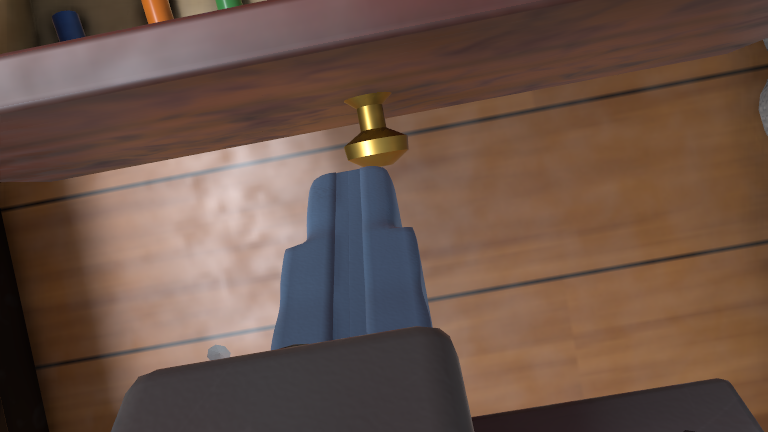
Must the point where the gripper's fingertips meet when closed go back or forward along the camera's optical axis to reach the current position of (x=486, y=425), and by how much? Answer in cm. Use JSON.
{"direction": "back", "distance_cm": 8.7}

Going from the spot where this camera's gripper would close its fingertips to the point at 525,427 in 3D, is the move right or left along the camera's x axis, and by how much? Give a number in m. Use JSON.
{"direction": "right", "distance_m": 0.023}

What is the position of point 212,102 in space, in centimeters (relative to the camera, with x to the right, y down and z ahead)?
(-5.8, -3.8, 20.4)

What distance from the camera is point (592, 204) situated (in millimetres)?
670

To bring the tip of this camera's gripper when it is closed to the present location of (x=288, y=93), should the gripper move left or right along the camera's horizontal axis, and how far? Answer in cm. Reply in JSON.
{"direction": "left", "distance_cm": 2.7}

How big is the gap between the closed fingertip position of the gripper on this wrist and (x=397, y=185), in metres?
0.52

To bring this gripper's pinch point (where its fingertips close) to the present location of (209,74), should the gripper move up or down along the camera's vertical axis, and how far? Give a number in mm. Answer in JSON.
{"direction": "up", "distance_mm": 38}

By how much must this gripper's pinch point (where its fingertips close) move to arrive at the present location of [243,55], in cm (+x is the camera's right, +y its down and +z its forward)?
(-3.0, -4.2, 0.0)

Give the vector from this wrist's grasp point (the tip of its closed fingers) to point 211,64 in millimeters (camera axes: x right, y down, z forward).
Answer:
(-39, -40, 1)

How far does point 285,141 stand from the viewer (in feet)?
2.23

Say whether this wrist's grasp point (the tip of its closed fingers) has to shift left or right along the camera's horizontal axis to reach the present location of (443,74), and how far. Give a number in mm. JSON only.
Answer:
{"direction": "right", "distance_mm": 30}

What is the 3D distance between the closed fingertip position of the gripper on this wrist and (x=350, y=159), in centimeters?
10.0

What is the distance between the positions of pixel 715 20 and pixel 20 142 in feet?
0.84

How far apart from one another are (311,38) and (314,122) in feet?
0.51

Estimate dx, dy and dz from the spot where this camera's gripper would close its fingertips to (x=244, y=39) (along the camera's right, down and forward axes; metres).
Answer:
(-0.030, -0.046, 0.000)

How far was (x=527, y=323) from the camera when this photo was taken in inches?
26.84

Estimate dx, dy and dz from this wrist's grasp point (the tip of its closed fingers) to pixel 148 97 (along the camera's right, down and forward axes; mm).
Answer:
(-63, -35, 19)

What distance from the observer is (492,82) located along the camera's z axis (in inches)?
11.19

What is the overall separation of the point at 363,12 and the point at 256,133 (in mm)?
170

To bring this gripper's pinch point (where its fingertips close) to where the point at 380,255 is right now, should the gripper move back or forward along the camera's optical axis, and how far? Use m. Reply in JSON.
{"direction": "back", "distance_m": 0.041}
